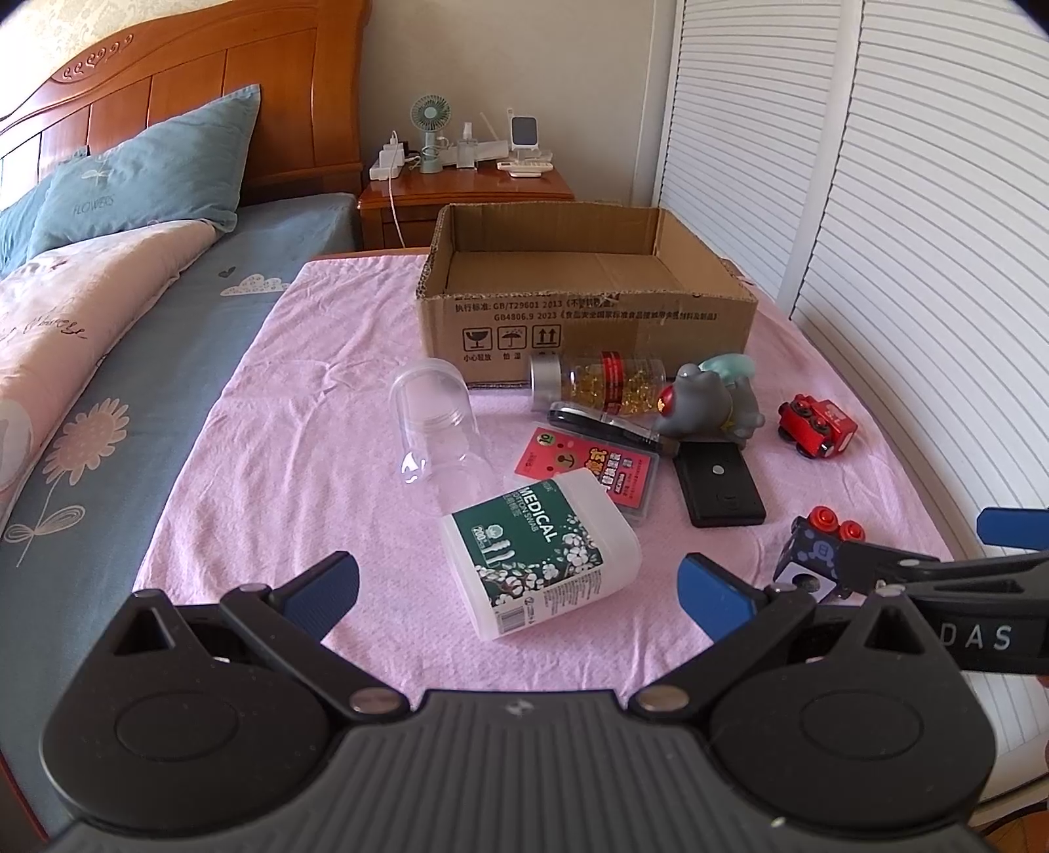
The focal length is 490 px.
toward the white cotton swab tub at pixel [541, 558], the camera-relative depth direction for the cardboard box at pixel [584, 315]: closer
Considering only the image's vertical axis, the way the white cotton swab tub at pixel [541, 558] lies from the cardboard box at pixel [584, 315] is down.
